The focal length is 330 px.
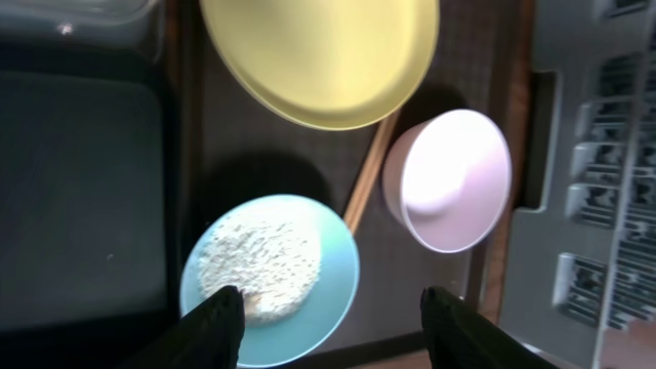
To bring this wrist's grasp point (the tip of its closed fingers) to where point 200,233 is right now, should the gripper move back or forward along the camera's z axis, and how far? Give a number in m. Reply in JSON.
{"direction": "forward", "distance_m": 0.145}

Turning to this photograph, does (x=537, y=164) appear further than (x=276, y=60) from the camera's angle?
Yes

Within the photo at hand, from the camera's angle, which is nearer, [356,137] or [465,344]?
[465,344]

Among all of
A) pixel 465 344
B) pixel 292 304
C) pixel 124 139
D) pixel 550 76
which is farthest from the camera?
pixel 550 76

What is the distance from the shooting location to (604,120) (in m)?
0.30

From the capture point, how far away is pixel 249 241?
247 mm

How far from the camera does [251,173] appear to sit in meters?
0.25

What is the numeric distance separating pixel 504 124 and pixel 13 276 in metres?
0.43

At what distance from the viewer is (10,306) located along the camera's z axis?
203 mm

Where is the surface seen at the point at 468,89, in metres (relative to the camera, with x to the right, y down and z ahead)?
(0.137, -0.094, 0.328)

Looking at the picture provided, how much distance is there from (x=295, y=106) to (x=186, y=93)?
0.08 m

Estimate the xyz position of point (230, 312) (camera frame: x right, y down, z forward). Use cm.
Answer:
(-2.8, 3.5, 9.3)

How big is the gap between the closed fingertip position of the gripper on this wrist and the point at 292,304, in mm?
182

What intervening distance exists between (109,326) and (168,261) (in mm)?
57

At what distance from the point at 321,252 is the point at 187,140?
5.20 inches

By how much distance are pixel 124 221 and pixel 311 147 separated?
0.14 metres

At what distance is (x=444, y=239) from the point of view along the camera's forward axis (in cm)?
30.0

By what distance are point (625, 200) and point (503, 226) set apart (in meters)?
0.12

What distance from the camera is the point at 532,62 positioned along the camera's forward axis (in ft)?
1.17

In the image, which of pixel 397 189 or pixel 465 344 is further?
pixel 397 189

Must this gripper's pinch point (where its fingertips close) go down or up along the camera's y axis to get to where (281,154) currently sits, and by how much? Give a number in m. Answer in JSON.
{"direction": "up", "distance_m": 0.058}

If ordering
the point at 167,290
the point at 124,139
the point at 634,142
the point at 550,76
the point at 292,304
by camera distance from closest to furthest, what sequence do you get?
the point at 124,139, the point at 167,290, the point at 292,304, the point at 634,142, the point at 550,76

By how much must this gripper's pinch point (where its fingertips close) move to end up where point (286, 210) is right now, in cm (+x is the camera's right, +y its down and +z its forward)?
(-3.3, -1.5, 15.7)

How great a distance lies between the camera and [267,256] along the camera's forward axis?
25.2cm

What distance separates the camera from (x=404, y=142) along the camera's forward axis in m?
0.28

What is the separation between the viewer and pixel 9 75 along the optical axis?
0.19 meters

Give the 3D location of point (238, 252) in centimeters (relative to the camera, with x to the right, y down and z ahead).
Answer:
(-6.8, 4.9, 24.4)
